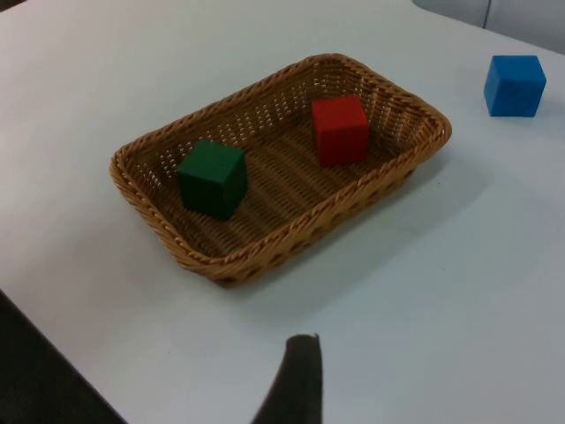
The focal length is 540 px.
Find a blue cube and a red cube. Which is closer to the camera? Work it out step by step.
Blue cube: pixel (515, 86), depth ≈ 58.7 cm
Red cube: pixel (340, 123), depth ≈ 53.0 cm
Depths: 53.0 < 58.7
Answer: red cube
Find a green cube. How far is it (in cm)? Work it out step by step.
Pixel: (213, 172)
Endpoints: (203, 213), (220, 145)
Size in the image = √((220 − 203)² + (213 − 145)²) = 70 px
Real size ≈ 6.7 cm
Distance from the camera = focal length × real size / size in the image = 540 × 6.7 / 70 = 51.7 cm
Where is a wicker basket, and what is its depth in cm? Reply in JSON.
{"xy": [297, 200], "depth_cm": 53.3}
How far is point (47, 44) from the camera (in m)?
0.78
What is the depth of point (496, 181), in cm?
54.9
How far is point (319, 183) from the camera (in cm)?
54.9
